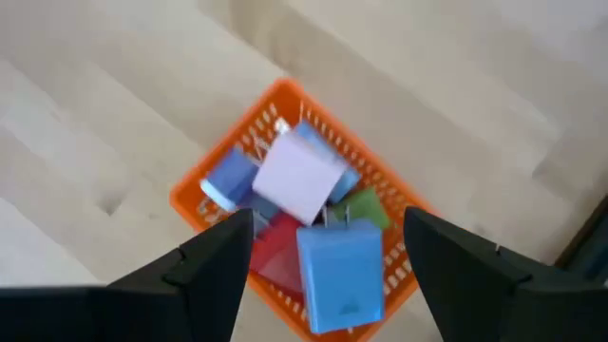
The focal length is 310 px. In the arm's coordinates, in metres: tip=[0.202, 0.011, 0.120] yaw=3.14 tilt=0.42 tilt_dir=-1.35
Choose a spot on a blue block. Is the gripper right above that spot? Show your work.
Blue block: at (340, 275)
Going straight down, the gripper lands at: (333, 205)
Error right in the picture ~ 0.004 m
Error up in the picture ~ -0.035 m
Picture right, in the arm's axes = (cos(yaw), sin(yaw)) = (cos(3.14), sin(3.14)) = (-1.000, 0.002)
Picture up, in the arm's axes = (-sin(yaw), cos(yaw)) = (-0.002, -1.000)
Move = error right * picture right + error up * picture up = 0.004 * (-1.000, 0.002) + (-0.035) * (-0.002, -1.000) = (-0.004, 0.035) m
Target = tip + move = (0.202, 0.011) + (-0.004, 0.035) = (0.198, 0.046) m
Distance to move = sqrt((-0.004)**2 + 0.035**2) = 0.035 m
Lined up (within 0.02 m)? 0.035 >= 0.02, so no
